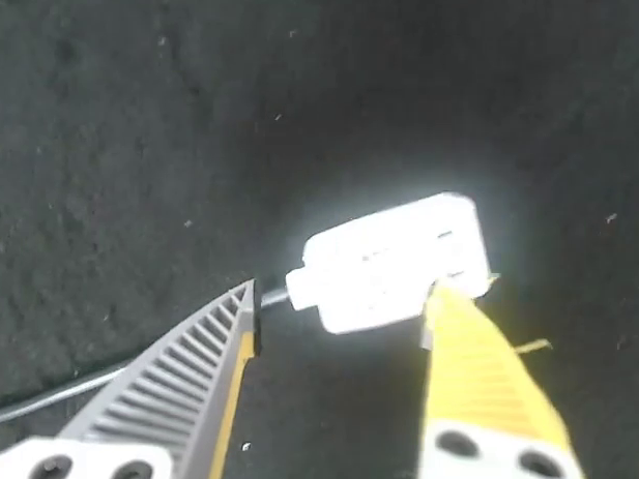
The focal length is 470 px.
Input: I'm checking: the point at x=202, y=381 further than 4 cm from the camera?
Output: Yes
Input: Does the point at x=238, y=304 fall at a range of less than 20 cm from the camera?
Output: Yes
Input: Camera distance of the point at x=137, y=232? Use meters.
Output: 0.156 m
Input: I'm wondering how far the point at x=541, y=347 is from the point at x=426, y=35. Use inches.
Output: 4.5 in
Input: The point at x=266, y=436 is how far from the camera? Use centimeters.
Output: 16.6 cm
